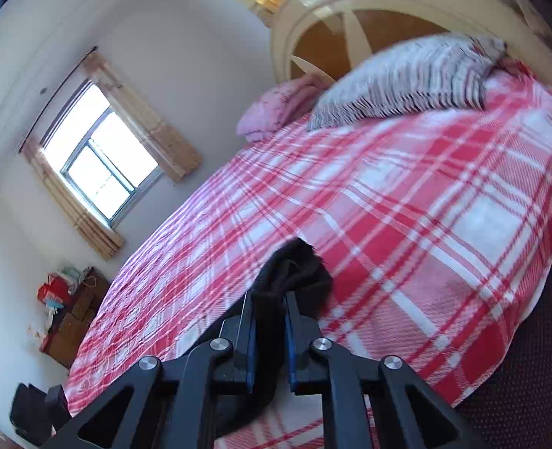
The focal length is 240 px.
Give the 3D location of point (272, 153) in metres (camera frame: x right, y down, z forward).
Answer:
(-0.010, -0.257, 0.824)

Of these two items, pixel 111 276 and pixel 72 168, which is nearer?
pixel 72 168

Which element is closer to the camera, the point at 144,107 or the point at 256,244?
the point at 256,244

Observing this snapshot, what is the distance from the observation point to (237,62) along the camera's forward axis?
193.5 centimetres

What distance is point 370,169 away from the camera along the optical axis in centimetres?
28.1

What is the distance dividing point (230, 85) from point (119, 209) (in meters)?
1.789

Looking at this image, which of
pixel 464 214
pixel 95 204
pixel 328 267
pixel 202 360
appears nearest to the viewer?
pixel 202 360

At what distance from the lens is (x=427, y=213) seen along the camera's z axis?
15.6 centimetres

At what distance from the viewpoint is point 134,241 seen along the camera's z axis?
2.308 metres

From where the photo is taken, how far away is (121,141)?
79.29 inches

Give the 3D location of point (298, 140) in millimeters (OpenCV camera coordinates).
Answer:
(75, -276, 740)

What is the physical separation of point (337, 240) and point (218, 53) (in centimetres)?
252.0

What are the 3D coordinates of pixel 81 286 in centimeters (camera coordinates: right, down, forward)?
(-214.9, 65.6, 187.6)

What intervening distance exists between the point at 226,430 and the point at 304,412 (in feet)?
0.220

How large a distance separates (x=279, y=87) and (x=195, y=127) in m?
1.295

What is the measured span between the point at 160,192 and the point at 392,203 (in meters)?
2.446

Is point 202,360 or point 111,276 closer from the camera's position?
point 202,360

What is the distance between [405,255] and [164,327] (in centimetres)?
44.4

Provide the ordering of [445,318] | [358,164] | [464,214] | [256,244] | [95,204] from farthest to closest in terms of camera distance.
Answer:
[95,204]
[256,244]
[358,164]
[464,214]
[445,318]

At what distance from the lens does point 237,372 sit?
0.062 m

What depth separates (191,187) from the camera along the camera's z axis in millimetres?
2292

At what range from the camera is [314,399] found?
112 millimetres

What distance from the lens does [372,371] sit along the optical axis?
0.062 m
